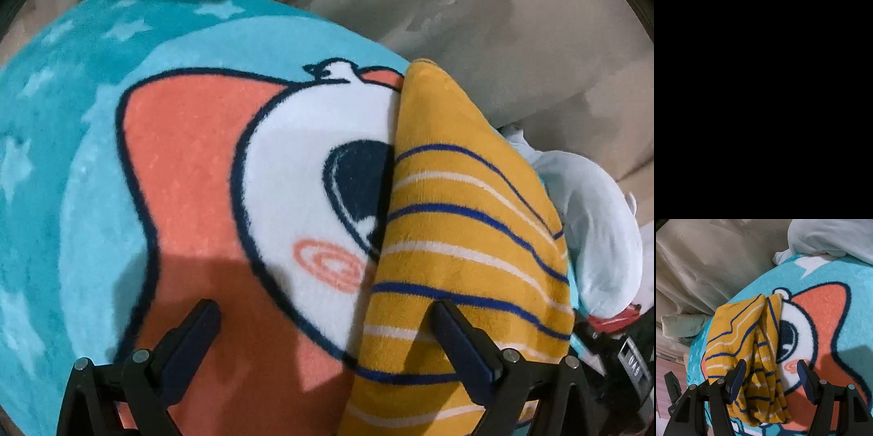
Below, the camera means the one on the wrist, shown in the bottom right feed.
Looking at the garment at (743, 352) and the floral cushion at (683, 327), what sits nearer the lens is the garment.
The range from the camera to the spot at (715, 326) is 22 cm.
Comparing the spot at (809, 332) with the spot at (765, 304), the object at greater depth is the spot at (765, 304).
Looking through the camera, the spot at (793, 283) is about 20 cm away.
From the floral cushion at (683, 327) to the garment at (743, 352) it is 47 cm.
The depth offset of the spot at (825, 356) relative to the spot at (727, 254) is -13 cm.
